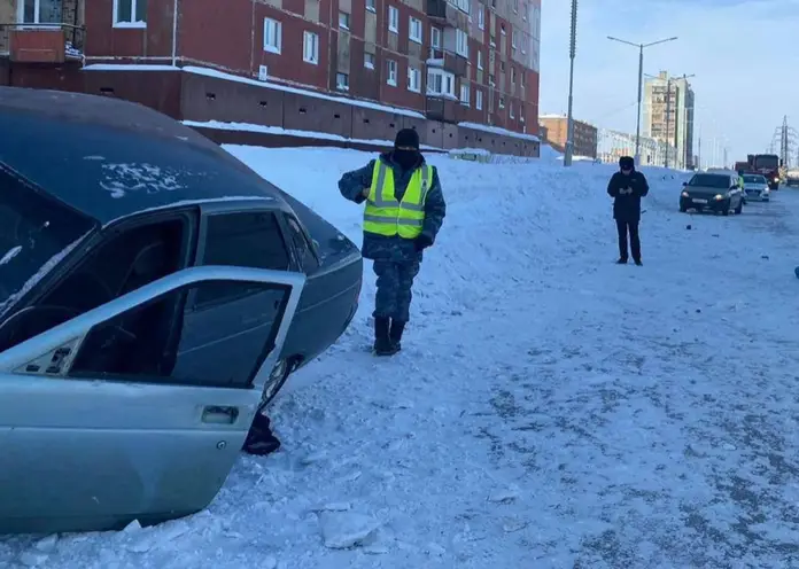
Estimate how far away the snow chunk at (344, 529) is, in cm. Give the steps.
Endpoints: (319, 525), (378, 525)
True span ≈ 25.0 cm
Span in pixels = 378 − 319 = 59 px
Focal length ≈ 850 px
Distance = focal length × true span ÷ span in pixels = 850 × 25.0 ÷ 59 = 360.2 cm
